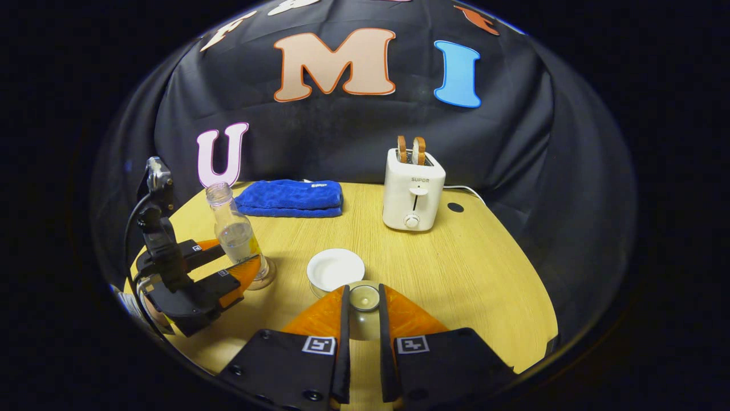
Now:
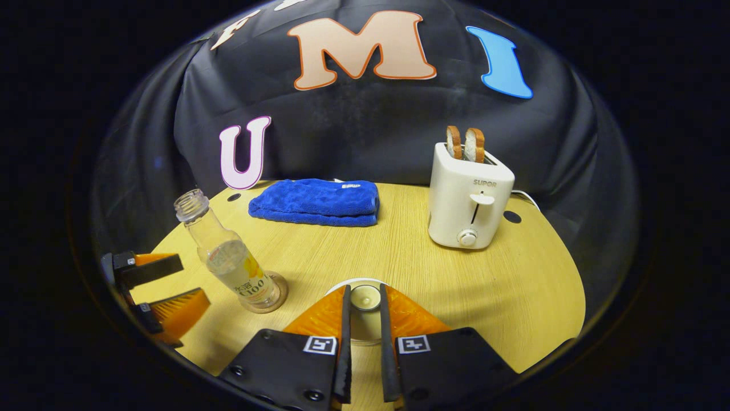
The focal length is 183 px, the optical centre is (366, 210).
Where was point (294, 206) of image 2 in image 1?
[273, 202]
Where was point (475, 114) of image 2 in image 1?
[427, 122]
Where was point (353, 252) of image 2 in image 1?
[325, 236]
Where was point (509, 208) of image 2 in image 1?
[453, 200]
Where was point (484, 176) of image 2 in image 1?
[422, 174]
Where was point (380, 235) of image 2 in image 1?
[345, 223]
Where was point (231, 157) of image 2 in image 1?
[209, 159]
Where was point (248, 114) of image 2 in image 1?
[227, 119]
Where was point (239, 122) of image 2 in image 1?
[217, 127]
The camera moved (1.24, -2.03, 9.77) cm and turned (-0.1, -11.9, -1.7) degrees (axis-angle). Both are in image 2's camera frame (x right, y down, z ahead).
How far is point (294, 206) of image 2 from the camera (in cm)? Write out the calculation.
Same point in image 1: (273, 202)
Lens distortion: too large to triangulate
Estimated depth ≈ 41.3 cm
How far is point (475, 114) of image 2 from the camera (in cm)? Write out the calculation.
Same point in image 1: (427, 122)
Lens distortion: too large to triangulate
Estimated depth ≈ 34.8 cm
